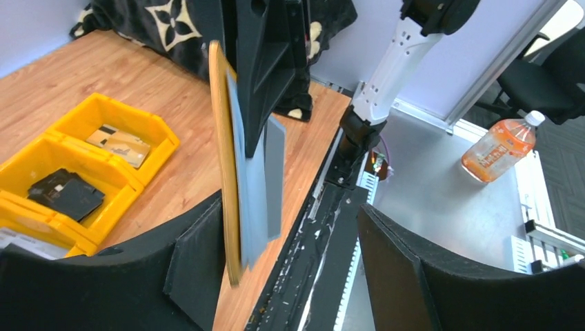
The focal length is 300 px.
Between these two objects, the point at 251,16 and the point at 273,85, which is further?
the point at 273,85

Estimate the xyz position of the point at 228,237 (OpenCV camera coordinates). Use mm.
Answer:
(-30, 30, 128)

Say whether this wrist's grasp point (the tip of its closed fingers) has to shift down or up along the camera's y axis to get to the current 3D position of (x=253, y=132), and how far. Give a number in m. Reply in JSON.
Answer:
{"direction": "up", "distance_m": 0.039}

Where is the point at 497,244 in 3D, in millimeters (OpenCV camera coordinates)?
(453, 172, 667)

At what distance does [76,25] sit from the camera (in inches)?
30.04

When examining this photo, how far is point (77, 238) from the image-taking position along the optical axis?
1.427 ft

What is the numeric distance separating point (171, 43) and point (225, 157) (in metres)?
0.706

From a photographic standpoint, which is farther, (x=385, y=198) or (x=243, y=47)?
(x=385, y=198)

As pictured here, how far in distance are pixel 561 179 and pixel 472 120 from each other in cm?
76.9

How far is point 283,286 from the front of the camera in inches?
20.27

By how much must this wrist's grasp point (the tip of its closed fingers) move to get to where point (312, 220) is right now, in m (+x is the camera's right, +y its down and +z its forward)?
(0.031, 0.085, 0.451)

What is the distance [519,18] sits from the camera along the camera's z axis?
2.138ft

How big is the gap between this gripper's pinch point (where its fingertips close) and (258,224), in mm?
40

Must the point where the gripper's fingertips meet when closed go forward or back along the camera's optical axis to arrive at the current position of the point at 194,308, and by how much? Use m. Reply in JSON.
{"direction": "back", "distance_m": 0.055}

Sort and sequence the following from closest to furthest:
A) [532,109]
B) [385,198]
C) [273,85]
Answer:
[273,85] < [385,198] < [532,109]

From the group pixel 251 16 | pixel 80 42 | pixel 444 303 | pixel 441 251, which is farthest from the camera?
pixel 80 42

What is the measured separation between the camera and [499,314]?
0.164 feet

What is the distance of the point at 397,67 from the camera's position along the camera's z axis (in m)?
0.502

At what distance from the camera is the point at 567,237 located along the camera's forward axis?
69.5 cm

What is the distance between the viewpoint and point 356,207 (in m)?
0.640

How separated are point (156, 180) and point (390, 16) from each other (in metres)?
0.679

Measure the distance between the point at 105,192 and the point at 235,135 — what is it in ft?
1.680

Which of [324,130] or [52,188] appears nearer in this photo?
[52,188]

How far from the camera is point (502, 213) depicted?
72.6 centimetres

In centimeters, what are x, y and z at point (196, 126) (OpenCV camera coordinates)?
(-23.1, -9.6, 67.6)

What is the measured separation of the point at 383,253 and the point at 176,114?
67.5cm

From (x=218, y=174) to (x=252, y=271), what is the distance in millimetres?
212
